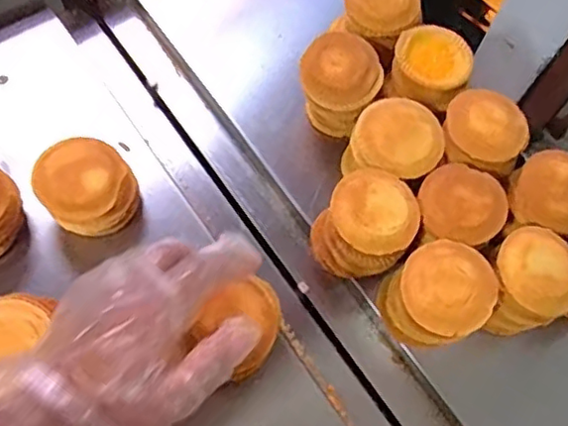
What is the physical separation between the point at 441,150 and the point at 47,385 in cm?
35.2

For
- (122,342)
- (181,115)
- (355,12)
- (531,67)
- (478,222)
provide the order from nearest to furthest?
1. (122,342)
2. (478,222)
3. (355,12)
4. (181,115)
5. (531,67)

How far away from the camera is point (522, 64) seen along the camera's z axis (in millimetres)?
1322

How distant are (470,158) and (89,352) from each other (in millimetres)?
342

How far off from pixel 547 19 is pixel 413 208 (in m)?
0.919

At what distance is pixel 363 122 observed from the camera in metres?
0.532

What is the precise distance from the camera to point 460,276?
470 millimetres

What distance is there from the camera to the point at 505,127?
0.531 m

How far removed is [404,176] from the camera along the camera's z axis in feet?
1.692

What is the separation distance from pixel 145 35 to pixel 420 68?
0.315m

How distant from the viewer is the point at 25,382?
33.2cm

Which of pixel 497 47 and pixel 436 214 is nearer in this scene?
pixel 436 214

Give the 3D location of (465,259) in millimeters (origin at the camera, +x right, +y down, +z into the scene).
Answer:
(139, 35, 476)

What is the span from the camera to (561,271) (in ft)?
1.589

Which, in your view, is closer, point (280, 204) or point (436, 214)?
point (436, 214)

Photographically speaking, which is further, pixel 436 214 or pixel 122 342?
pixel 436 214

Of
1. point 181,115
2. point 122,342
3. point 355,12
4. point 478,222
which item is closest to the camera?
point 122,342

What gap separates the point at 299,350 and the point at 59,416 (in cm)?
26.8

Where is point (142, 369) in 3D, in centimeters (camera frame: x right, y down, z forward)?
(-7.5, 8.3, 33.7)

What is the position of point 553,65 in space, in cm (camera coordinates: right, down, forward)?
(56.3, -30.7, 128.6)

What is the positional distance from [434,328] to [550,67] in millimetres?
1021

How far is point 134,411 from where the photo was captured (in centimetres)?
33.2

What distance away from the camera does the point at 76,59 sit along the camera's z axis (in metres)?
0.668
